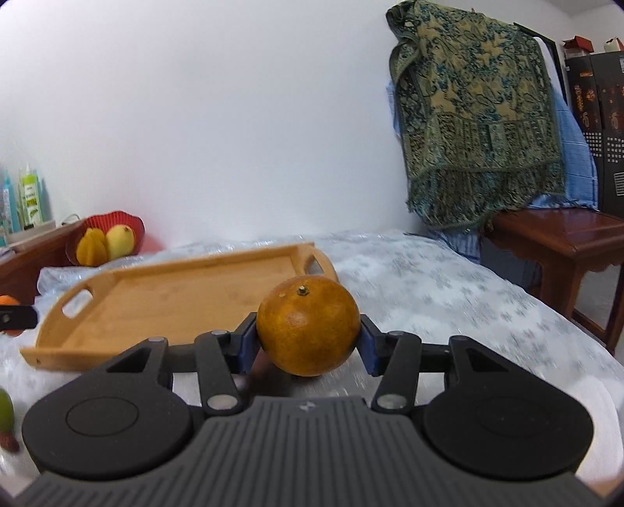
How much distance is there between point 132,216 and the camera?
667 mm

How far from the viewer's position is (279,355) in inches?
4.58

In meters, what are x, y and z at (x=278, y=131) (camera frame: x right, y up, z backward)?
(-0.079, 0.302, -0.700)

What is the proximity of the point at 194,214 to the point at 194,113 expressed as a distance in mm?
275

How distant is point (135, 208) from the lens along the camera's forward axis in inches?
28.10

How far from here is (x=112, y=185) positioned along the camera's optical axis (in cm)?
68.7

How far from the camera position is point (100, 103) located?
610mm

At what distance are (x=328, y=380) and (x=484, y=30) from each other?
3.264 feet

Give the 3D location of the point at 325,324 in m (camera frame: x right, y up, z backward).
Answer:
(0.006, -0.030, -0.113)

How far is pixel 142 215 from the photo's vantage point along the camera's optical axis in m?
0.722

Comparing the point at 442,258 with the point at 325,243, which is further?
the point at 325,243

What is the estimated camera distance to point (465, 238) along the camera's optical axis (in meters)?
0.647

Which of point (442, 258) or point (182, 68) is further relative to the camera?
point (182, 68)

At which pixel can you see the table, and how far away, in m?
[449, 296], 0.317 m

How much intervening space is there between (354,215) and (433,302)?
499 mm

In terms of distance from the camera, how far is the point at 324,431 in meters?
0.048

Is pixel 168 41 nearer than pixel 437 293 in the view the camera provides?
No

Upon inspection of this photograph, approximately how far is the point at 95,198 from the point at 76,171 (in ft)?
0.393
